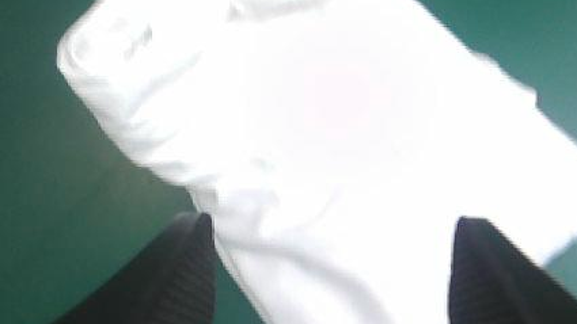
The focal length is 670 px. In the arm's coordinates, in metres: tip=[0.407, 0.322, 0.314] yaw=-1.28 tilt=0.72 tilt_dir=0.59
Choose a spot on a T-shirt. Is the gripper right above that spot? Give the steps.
T-shirt: at (326, 132)
Spot straight below the gripper: (434, 293)
Gap right in the picture ≈ -0.053 m
Gap up in the picture ≈ 0.082 m
Picture right, in the arm's axes = (cos(yaw), sin(yaw)) = (cos(-1.28), sin(-1.28)) = (0.287, -0.958)
Picture up, in the arm's axes = (-sin(yaw), cos(yaw)) = (0.958, 0.287)
Move = gap right · picture right + gap up · picture up = -0.053 · (0.287, -0.958) + 0.082 · (0.958, 0.287) = (0.063, 0.074) m
Target = tip + move = (0.407, 0.322) + (0.063, 0.074) = (0.470, 0.396) m
Length of the move = √(0.063² + 0.074²) = 0.097 m
Lined up (within 0.02 m)? 0.097 ≥ 0.02, so no
